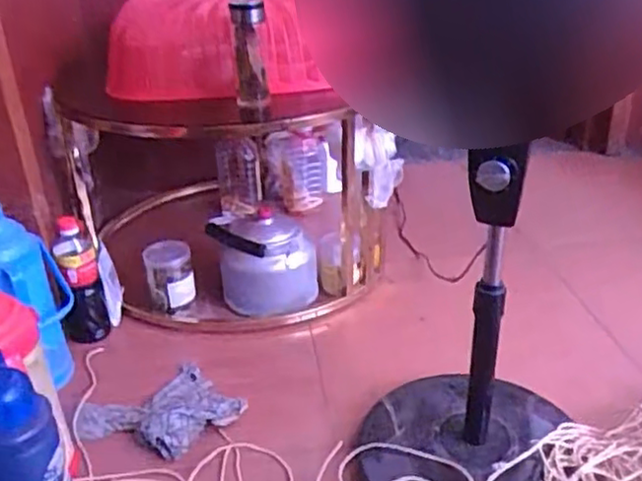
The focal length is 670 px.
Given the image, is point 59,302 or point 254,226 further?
point 254,226

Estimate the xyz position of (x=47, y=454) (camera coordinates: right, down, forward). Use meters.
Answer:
(-0.342, 0.269, 0.838)

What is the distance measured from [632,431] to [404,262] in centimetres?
64.5

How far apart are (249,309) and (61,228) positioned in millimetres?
407

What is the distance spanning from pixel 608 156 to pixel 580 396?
91.2 centimetres

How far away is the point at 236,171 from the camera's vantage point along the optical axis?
5.890 ft

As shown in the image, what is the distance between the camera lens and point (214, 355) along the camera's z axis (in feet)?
4.33

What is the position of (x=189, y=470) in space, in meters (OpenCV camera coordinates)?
(-0.206, 0.362, 1.050)

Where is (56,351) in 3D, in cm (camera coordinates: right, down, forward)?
(-47.6, 20.0, 120.5)

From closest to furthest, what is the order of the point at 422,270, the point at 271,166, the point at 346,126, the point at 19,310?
the point at 19,310 → the point at 346,126 → the point at 422,270 → the point at 271,166

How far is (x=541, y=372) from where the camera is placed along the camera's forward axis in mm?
1267

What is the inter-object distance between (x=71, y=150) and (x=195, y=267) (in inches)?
13.44

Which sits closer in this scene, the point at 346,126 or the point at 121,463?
the point at 121,463

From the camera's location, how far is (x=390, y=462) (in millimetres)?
1035

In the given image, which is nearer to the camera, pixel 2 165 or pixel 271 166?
pixel 2 165

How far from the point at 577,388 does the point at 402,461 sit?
0.44 meters

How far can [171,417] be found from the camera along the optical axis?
1094 millimetres

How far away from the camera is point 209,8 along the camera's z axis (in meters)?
1.18

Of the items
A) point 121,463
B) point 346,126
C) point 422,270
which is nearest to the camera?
point 121,463

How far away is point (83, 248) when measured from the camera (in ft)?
4.20

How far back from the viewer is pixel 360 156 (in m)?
1.30

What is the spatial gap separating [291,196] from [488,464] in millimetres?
953

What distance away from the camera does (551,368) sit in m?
1.28
